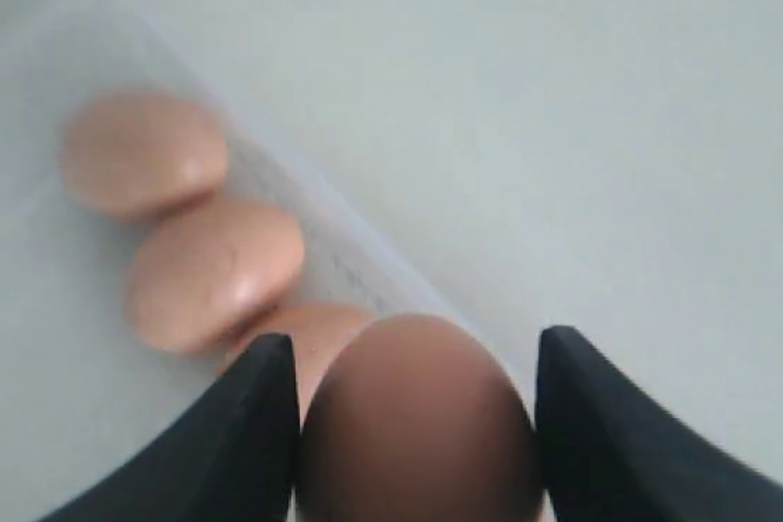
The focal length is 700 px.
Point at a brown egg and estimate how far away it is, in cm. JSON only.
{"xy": [418, 465], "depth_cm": 9.8}
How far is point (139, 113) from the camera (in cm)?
21.2
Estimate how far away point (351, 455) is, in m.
0.10
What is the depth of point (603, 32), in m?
0.27
